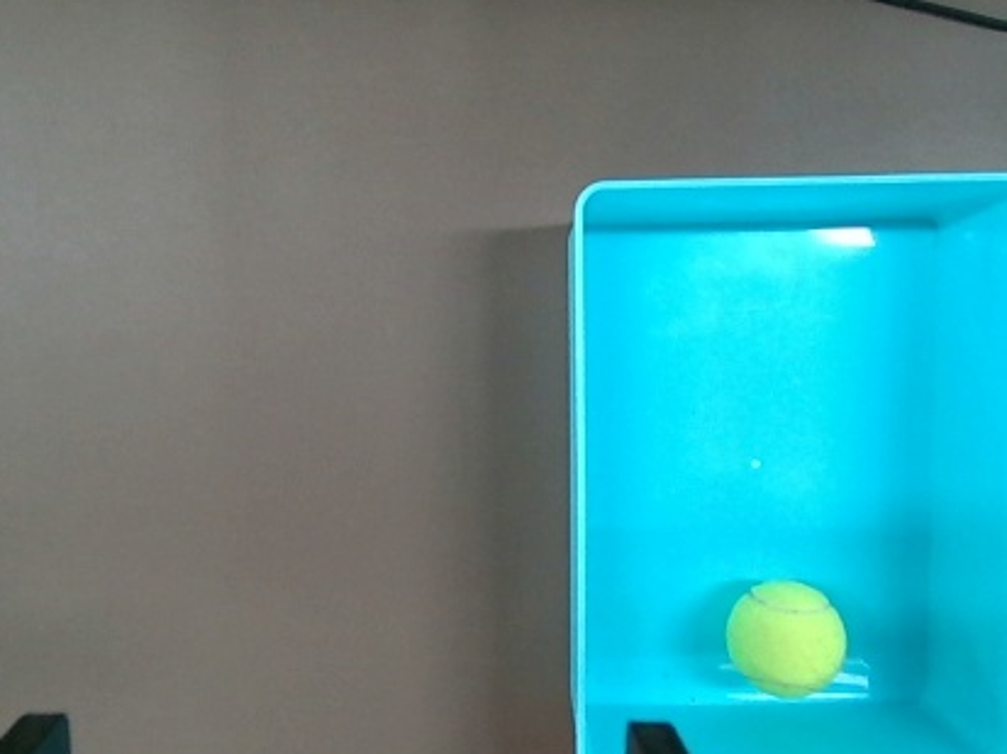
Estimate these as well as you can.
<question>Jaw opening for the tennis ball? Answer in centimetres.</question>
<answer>6.4</answer>
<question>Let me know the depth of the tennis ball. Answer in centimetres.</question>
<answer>53.0</answer>
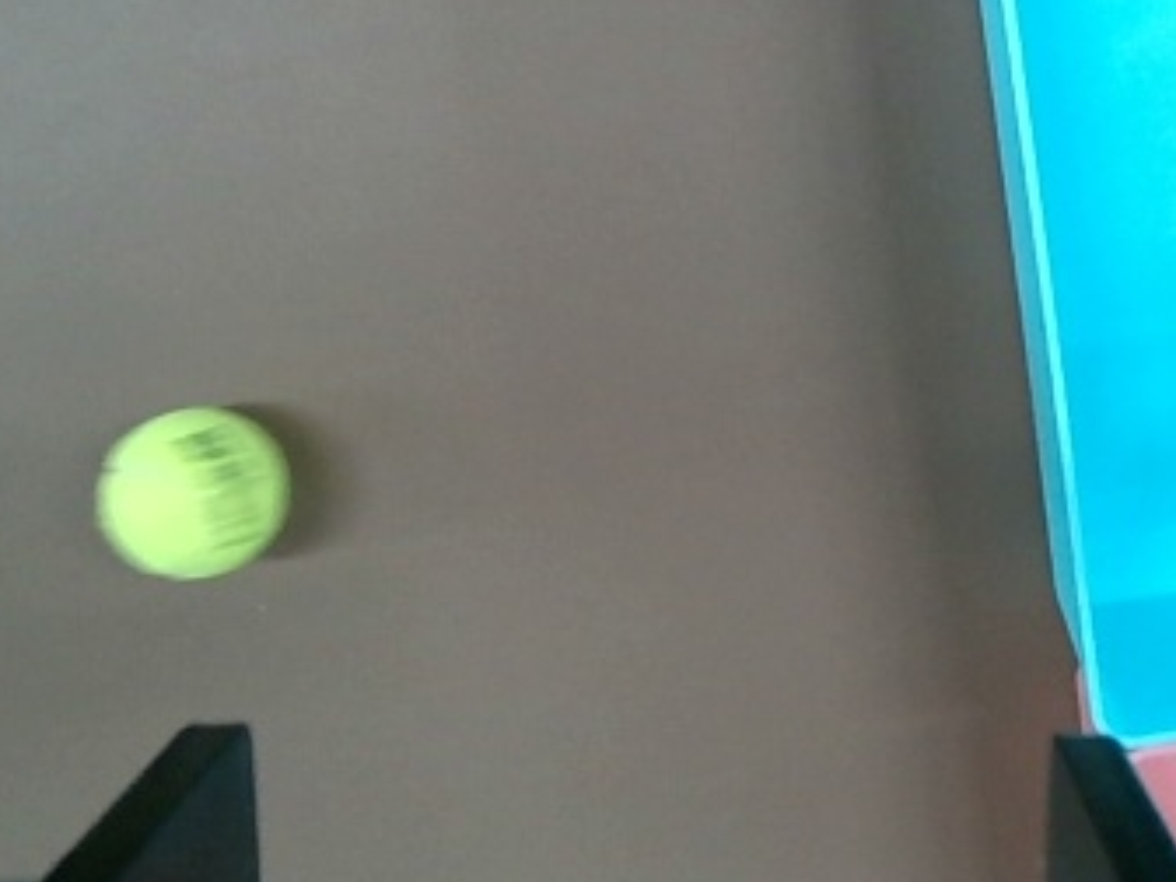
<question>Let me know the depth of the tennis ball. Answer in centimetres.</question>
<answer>52.2</answer>
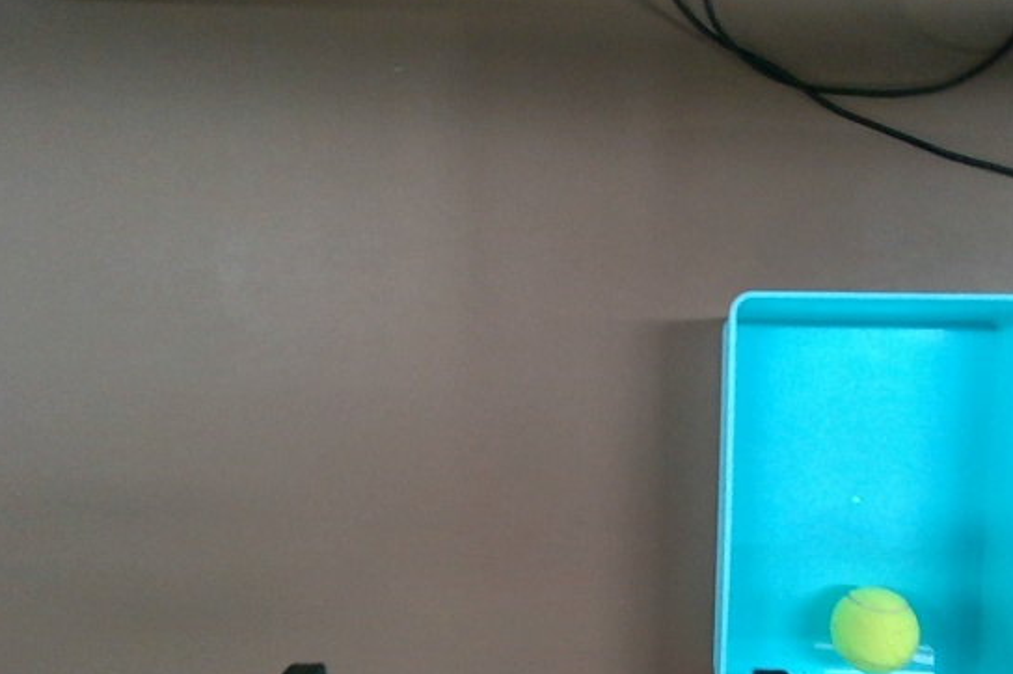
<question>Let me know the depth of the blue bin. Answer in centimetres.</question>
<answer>58.4</answer>
